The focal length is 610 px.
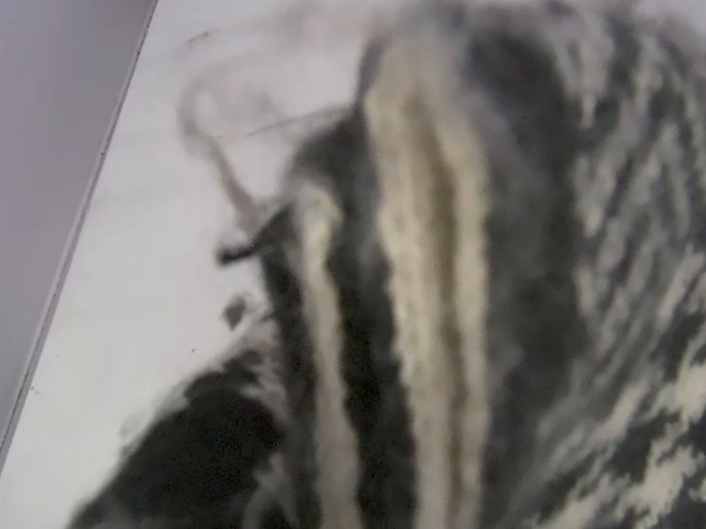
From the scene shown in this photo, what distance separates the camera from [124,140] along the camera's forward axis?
267mm

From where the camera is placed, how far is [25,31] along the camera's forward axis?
261mm

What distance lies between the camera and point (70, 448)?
25.1 centimetres

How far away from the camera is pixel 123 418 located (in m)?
0.24

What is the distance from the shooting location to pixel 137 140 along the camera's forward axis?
0.27 metres
